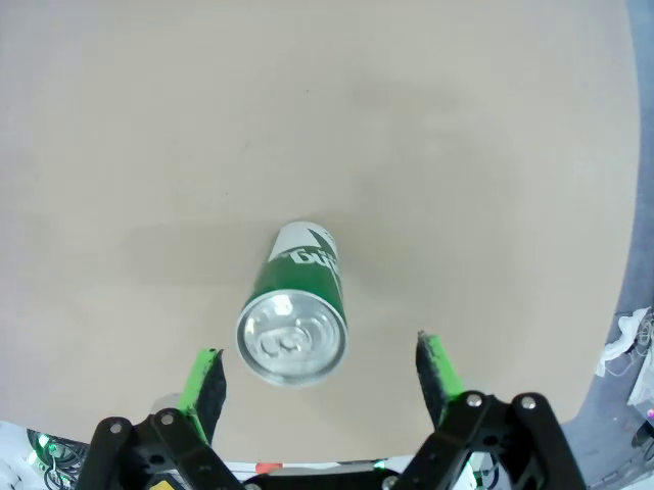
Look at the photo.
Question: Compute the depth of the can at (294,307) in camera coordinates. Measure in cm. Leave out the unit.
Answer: 16.0

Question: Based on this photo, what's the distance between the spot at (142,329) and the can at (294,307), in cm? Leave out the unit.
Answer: 22.3

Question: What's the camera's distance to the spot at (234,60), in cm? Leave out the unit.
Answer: 24.3

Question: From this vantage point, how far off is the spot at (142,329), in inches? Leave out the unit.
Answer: 12.2

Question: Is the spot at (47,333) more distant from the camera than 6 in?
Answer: Yes.

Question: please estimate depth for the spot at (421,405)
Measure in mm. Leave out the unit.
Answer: 345

